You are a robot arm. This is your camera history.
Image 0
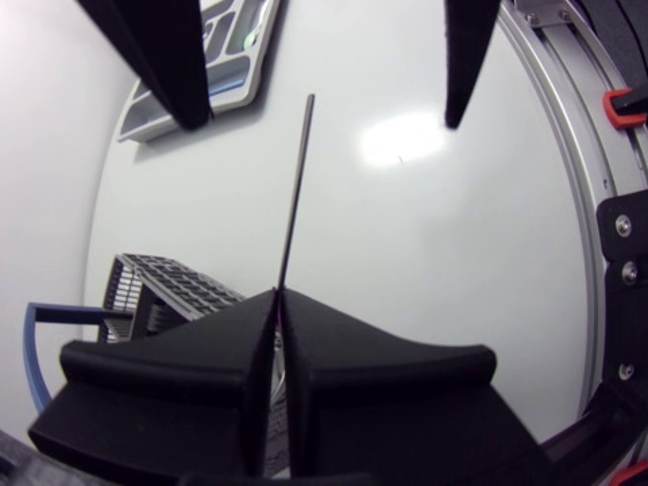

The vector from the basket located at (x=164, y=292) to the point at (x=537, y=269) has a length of 283 mm.
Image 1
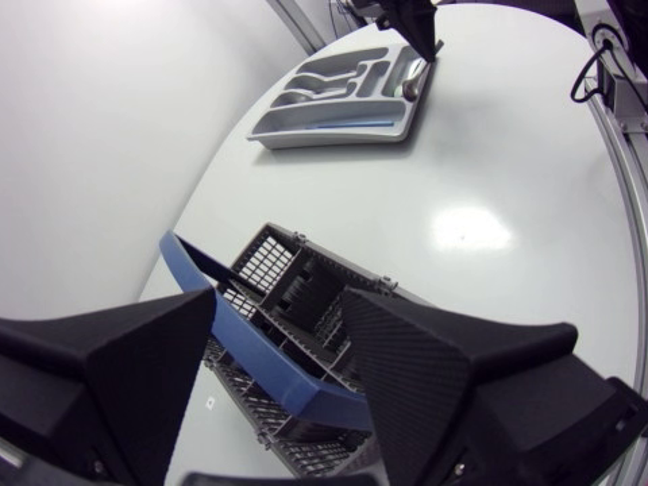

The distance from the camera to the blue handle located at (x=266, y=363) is 119 mm.
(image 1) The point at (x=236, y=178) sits 659 mm from the camera.
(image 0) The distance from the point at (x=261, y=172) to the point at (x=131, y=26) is 285 mm.
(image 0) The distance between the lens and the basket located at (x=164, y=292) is 207 mm.
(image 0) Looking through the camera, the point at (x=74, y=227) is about 575 mm away.
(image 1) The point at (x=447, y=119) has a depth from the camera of 424 mm.
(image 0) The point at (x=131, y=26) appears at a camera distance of 55 mm.
